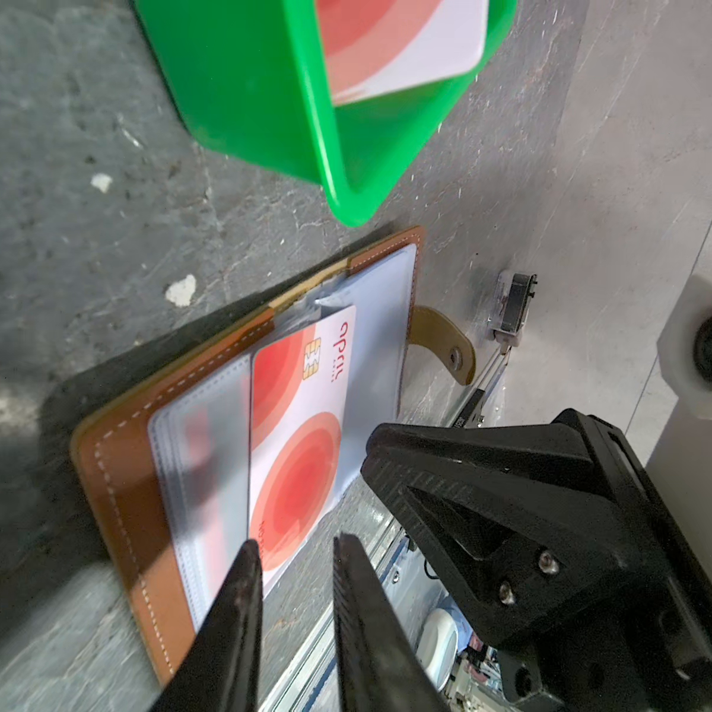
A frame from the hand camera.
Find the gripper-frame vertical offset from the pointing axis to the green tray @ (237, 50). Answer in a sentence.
Nudge it 10 centimetres up.
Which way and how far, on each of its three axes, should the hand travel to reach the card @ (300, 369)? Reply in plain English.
About 0 centimetres to the right, 3 centimetres up and 4 centimetres forward.
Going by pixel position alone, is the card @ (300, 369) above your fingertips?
Yes.
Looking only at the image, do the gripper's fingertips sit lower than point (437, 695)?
No.
